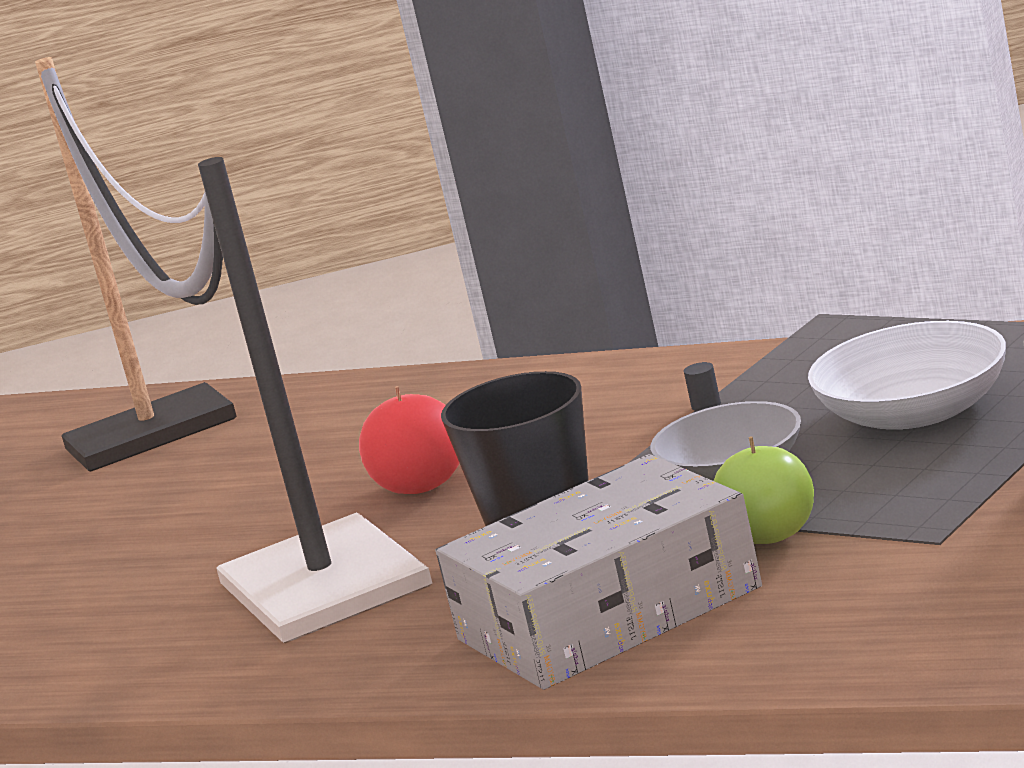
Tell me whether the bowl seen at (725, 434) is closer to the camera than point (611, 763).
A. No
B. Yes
B.
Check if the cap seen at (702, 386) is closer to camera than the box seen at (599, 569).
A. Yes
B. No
B.
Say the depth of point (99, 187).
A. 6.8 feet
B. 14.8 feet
A.
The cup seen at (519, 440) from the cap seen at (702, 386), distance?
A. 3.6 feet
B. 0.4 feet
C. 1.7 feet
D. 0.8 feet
D.
